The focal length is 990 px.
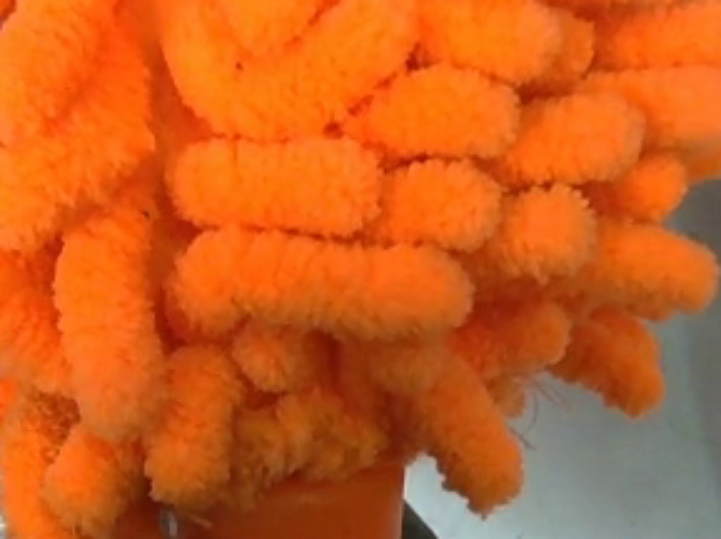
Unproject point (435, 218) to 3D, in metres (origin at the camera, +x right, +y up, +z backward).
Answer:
(0.006, 0.004, -0.078)

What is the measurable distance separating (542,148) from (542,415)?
171mm

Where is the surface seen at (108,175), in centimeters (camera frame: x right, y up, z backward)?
(-2.0, 0.7, -7.7)

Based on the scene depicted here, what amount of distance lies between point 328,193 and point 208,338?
0.016 m

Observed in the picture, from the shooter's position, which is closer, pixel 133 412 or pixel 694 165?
pixel 133 412

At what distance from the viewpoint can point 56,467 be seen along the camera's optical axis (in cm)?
8.1

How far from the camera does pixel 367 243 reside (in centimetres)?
8.0

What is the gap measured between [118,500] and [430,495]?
0.175 m

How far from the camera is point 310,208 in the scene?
7.7cm

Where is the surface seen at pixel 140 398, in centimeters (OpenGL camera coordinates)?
(-1.7, -1.0, -7.5)

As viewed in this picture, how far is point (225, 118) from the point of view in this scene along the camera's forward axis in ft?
0.257

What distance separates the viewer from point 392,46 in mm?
77

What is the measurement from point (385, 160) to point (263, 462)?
2.7 centimetres

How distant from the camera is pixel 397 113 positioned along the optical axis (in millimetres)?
79

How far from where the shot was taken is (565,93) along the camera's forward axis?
0.088m

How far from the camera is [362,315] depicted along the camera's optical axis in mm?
77

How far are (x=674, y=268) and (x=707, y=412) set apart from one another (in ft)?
0.534

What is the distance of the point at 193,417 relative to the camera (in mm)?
79

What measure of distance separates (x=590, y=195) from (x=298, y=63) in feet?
0.103
